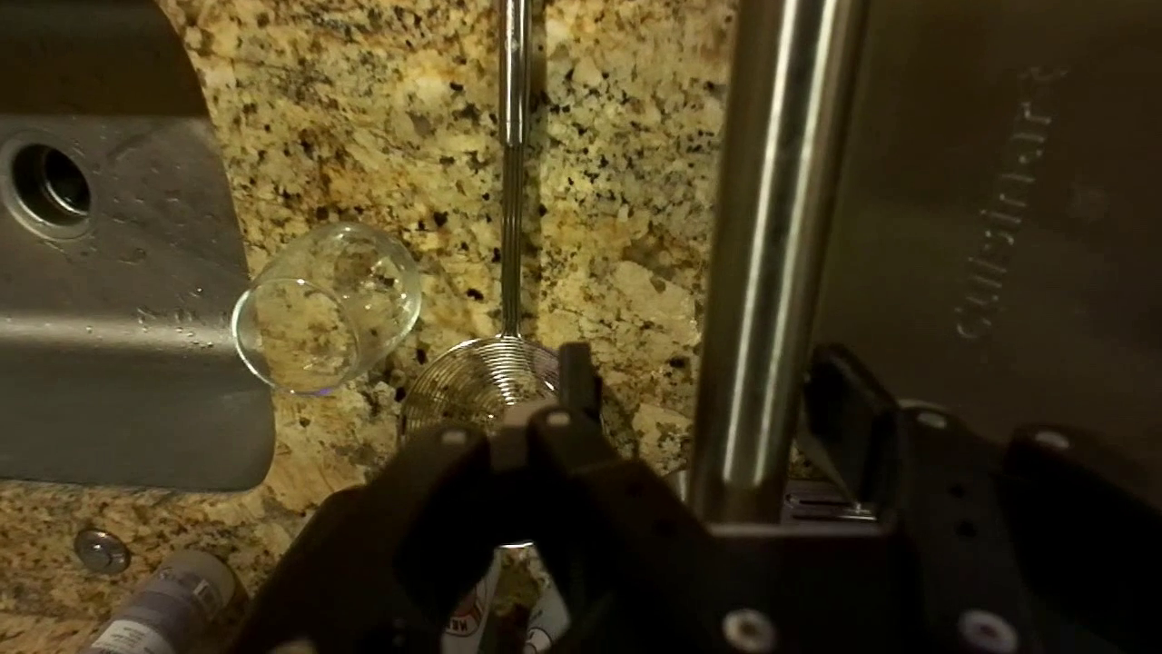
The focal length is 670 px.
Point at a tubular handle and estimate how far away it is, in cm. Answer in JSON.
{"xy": [785, 254], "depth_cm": 11.2}
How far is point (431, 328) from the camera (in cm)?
46.0
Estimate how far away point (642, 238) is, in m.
0.419
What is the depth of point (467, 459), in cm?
11.1
